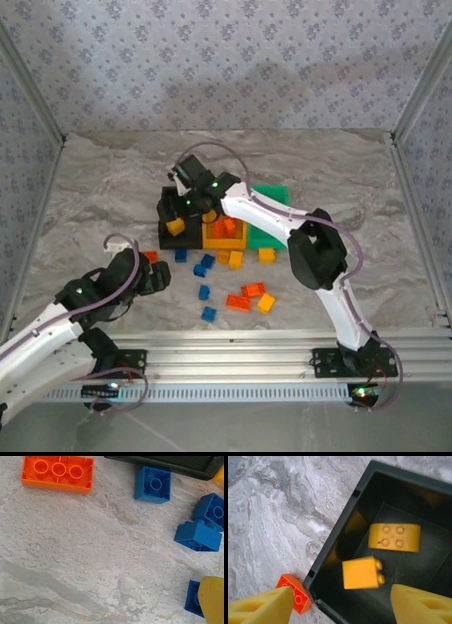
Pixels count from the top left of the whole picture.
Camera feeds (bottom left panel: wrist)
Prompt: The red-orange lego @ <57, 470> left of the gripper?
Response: yes

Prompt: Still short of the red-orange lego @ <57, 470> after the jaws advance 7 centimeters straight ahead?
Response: yes

